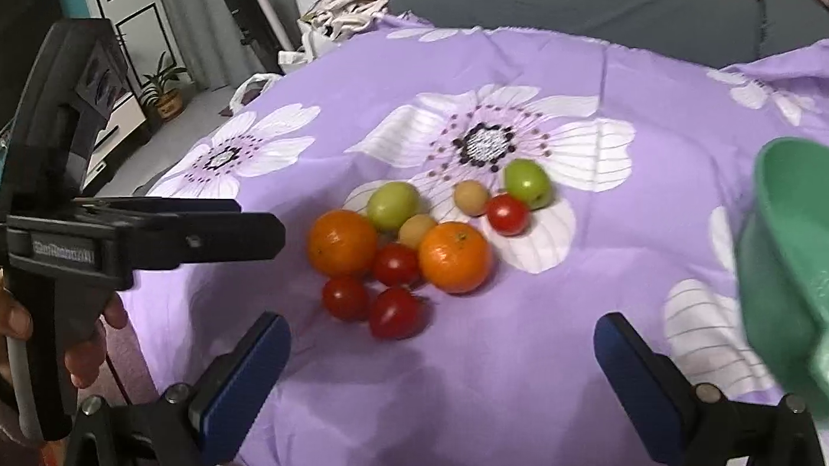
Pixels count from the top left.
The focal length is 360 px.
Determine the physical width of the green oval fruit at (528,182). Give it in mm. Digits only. 28
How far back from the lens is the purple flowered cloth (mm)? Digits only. 131
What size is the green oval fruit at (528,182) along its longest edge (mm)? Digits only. 42
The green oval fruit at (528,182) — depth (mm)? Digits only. 247
